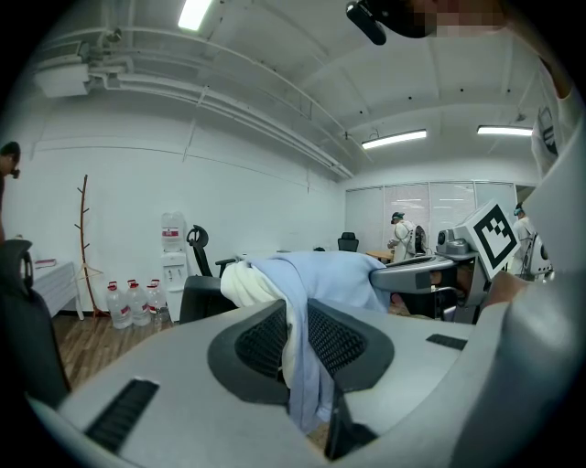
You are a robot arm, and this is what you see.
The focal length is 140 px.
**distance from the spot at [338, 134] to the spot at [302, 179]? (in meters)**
1.49 metres

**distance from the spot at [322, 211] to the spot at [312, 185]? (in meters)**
0.69 metres

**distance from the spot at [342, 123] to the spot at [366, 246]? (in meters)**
3.01 metres

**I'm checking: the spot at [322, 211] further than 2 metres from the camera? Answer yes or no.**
Yes

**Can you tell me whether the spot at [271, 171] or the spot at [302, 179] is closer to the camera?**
The spot at [271, 171] is closest.

